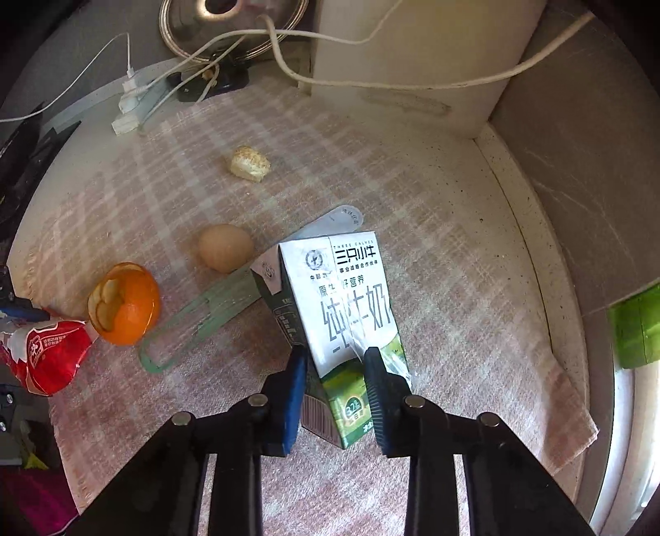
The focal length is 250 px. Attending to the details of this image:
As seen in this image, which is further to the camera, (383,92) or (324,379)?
(383,92)

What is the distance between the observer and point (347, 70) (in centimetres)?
23.5

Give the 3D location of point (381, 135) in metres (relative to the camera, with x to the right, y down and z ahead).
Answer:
(0.063, -0.192, 0.279)

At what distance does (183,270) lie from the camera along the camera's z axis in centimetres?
18.4

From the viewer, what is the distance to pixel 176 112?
0.27m

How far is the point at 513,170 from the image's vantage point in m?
0.27

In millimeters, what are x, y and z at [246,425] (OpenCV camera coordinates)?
(-26, 42, 66)

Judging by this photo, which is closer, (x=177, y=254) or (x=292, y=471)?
(x=292, y=471)

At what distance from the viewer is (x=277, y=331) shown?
0.18 m

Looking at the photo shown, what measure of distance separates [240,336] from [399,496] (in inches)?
6.64

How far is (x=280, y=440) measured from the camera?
0.214 ft

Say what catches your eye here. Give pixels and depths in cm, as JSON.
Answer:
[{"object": "milk carton", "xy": [342, 313], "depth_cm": 12.3}, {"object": "checked cloth", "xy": [454, 288], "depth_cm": 21.1}]

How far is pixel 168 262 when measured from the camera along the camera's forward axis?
0.605 feet

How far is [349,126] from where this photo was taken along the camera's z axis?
0.852 ft

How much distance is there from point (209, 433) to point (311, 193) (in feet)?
0.69

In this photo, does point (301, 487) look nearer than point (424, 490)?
No

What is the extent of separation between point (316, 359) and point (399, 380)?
0.128 feet

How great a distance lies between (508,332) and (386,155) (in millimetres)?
225
